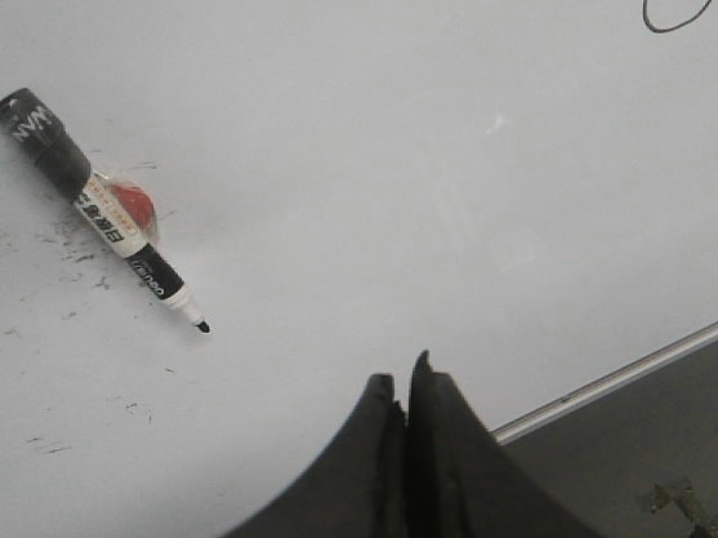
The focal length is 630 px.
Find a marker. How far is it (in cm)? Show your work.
Pixel: (27, 118)
Endpoints: (7, 97), (208, 323)
Apparent span = √((208 - 7)² + (323 - 97)²) = 302 px
Physical span ≈ 13.7 cm
Depth = focal length · physical span / apparent span = 630 · 13.7 / 302 = 28.6 cm
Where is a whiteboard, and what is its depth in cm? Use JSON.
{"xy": [531, 189], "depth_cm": 39.4}
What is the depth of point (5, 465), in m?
0.352
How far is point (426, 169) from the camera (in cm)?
36.4
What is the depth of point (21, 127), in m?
0.261
